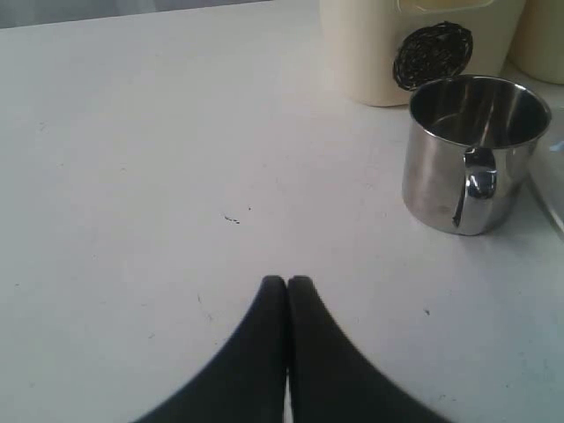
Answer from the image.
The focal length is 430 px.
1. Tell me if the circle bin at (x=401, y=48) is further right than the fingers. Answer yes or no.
Yes
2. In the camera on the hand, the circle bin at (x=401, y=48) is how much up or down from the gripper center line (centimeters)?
Roughly 5.5 cm up.
